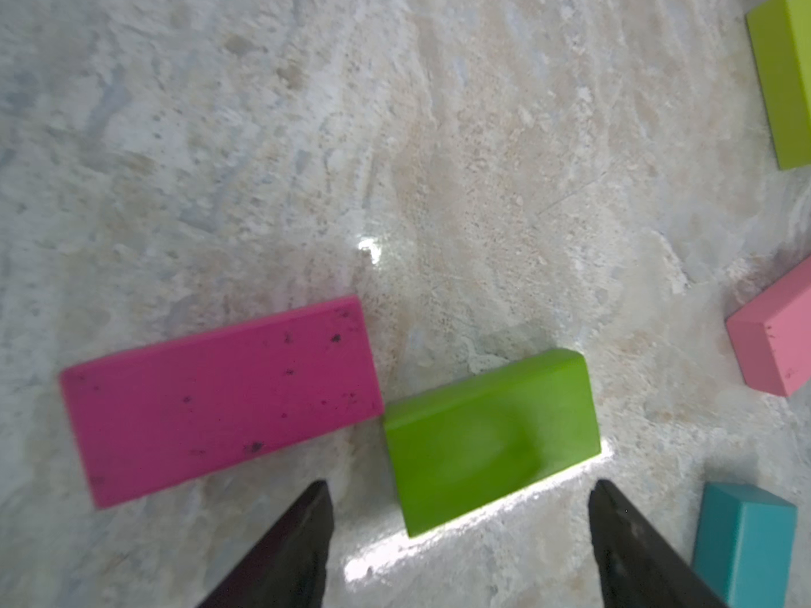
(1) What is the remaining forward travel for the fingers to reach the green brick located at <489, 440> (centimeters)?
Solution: 1.1 cm
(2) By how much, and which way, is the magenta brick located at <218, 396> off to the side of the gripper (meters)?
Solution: 0.054 m to the left
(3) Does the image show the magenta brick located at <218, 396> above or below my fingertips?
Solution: above
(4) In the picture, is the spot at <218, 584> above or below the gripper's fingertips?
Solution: below
